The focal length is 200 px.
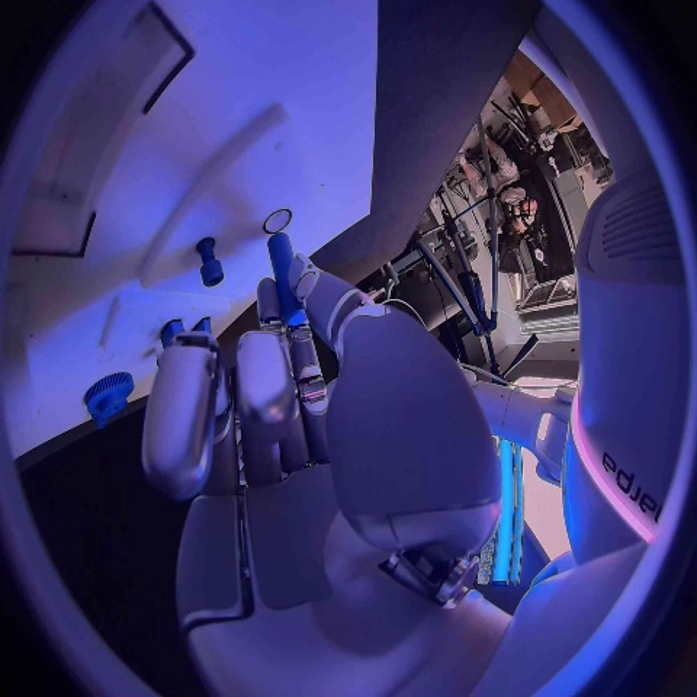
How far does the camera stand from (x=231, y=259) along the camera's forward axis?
5.00 inches

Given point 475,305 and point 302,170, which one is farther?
point 475,305

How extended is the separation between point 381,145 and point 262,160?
0.095 m

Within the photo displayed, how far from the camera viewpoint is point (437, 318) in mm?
1429

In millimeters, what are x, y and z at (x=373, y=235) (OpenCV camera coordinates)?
(52, -150, 304)

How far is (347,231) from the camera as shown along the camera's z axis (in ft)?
0.761

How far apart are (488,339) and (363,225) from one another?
615 mm

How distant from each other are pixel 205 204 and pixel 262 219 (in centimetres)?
4.5

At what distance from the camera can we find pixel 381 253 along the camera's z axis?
0.439 metres

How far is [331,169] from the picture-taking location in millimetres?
115

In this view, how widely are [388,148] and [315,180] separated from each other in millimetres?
67

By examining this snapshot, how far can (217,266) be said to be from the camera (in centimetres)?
9.7

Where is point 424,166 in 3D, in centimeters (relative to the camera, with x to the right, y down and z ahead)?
(9.3, -16.4, 17.3)

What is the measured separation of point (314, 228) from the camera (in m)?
0.175

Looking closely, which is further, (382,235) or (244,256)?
(382,235)

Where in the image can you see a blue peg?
(283, 278)

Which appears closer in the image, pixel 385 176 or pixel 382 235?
pixel 385 176

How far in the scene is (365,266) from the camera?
0.463 metres
